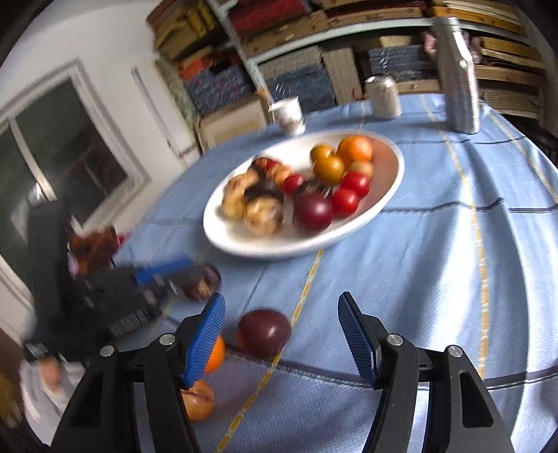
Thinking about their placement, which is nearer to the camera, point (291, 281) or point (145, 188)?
point (291, 281)

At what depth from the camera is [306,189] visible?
0.237 m

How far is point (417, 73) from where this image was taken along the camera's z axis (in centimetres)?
81.1

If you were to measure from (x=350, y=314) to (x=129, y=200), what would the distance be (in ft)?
4.902

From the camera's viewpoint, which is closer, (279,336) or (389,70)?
(279,336)

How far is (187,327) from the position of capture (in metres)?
0.082

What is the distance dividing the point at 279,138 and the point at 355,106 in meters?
0.219

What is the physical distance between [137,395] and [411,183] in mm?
387

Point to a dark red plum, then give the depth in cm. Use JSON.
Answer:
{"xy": [264, 333], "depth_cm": 13.8}

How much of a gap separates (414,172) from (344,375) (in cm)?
23.9

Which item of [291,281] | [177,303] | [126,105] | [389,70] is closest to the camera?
[291,281]

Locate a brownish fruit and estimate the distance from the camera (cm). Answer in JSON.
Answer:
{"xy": [199, 403], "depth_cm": 11.0}

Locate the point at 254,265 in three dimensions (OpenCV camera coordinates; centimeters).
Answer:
(-2.6, 4.0, 22.9)

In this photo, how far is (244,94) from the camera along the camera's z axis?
134.6cm

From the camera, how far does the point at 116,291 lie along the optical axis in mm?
122

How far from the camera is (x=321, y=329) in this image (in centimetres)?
14.9

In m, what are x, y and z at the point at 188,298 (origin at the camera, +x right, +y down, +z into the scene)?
(-0.103, 0.080, 0.227)

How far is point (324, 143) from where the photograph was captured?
0.335 m

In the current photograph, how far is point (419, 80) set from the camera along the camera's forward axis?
0.832m
